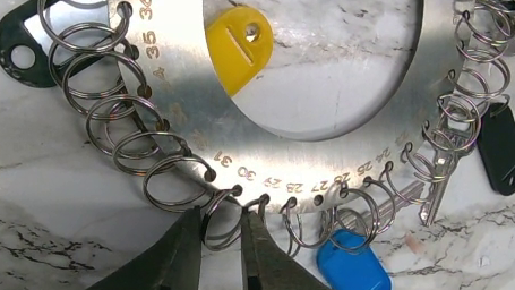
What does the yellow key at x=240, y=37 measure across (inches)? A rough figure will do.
1
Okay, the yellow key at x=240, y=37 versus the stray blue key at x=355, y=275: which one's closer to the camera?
yellow key
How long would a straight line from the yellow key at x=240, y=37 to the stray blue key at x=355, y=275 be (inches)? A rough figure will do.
4
